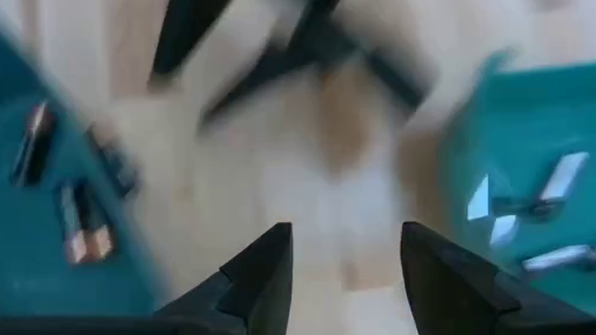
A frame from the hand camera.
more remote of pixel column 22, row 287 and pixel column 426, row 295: pixel column 22, row 287
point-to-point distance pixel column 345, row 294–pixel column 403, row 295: 3.8 cm
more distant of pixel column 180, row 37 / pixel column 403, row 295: pixel column 403, row 295
